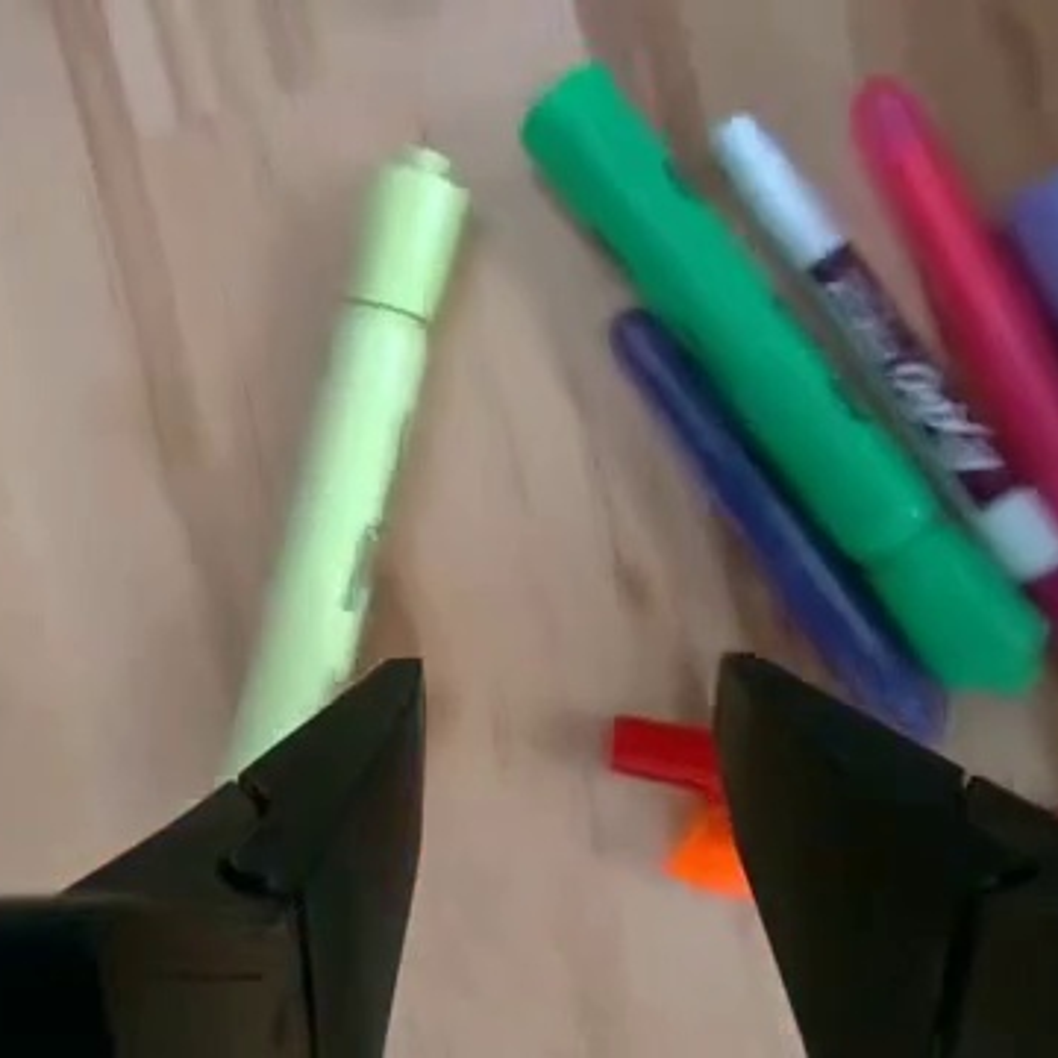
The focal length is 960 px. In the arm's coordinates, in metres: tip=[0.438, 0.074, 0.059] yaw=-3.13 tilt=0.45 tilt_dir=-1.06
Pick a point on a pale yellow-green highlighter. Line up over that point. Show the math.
Pale yellow-green highlighter: pixel (342, 442)
Going straight down, the gripper lands at: (631, 647)
Gap right in the image ≈ -0.047 m
Gap up in the image ≈ 0.036 m
Image right, in the arm's axes = (cos(yaw), sin(yaw)) = (cos(-3.13), sin(-3.13)) = (-1.000, -0.012)
Image up, in the arm's axes = (-sin(yaw), cos(yaw)) = (0.012, -1.000)
Move = gap right · image right + gap up · image up = -0.047 · (-1.000, -0.012) + 0.036 · (0.012, -1.000) = (0.047, -0.035) m
New position = tip + move = (0.438, 0.074) + (0.047, -0.035) = (0.485, 0.039) m
Length of the move = √(0.047² + (-0.035)²) = 0.059 m
Lined up already (within 0.02 m)? 0.059 ≥ 0.02, so no
